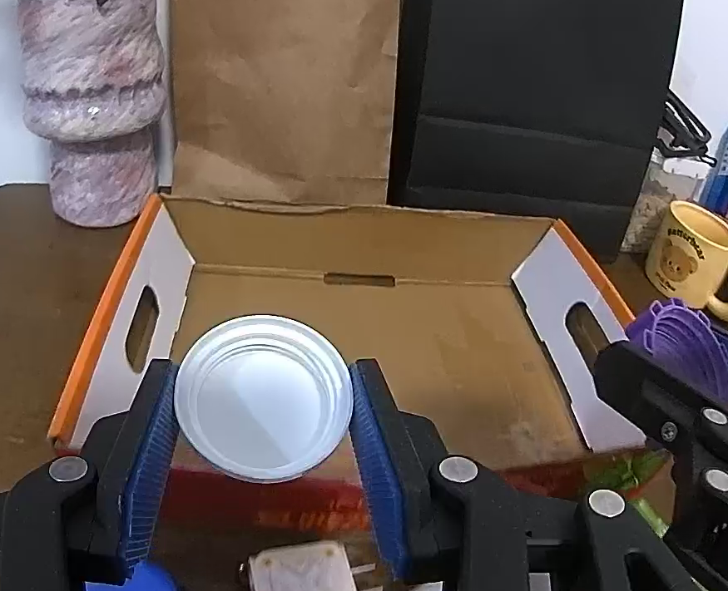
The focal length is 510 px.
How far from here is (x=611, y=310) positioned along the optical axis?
1.077 feet

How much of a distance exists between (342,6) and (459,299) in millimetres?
259

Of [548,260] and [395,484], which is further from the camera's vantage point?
[548,260]

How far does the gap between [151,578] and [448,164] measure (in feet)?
1.217

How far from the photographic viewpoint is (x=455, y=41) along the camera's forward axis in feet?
1.190

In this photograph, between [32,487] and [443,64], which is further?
[443,64]

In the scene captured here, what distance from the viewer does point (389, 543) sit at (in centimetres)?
7.2

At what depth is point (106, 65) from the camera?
12.76 inches

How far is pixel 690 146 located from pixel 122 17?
0.537 meters

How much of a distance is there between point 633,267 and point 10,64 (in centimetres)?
70.2

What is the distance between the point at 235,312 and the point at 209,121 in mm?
188

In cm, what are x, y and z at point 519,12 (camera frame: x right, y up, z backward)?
(13.5, 21.7, -35.3)

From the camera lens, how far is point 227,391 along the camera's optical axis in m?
0.113

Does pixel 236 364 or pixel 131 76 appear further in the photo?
pixel 131 76

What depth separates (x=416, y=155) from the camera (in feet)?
1.360

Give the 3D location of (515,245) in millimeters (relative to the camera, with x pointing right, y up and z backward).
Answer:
(128, 39, -417)

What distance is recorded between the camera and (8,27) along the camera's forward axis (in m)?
0.375

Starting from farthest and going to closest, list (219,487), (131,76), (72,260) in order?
(72,260) > (131,76) > (219,487)

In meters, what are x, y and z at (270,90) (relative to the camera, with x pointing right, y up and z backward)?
(-0.076, 0.175, -0.407)

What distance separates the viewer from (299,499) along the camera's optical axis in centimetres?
20.9

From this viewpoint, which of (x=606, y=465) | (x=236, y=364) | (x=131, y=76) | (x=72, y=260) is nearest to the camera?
(x=236, y=364)

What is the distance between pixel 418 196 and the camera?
1.437ft

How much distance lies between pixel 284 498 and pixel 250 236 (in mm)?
225
